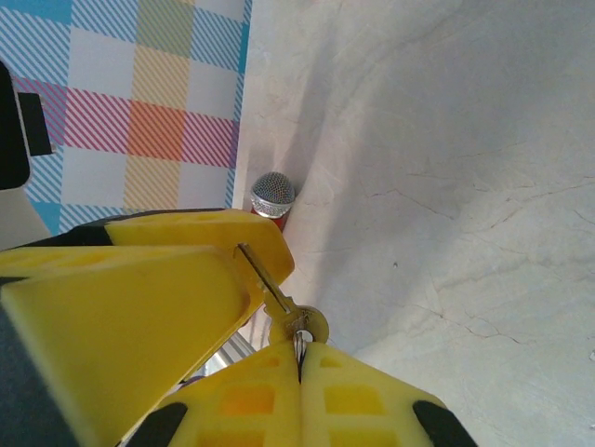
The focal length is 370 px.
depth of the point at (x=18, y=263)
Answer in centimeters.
7.8cm.
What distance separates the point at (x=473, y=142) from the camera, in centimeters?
23.6cm.
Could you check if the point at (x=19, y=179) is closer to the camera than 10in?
Yes.
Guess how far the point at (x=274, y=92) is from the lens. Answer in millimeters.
493mm.
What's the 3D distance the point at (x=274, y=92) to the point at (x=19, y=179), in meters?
0.410m.
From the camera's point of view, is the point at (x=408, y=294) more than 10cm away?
Yes.
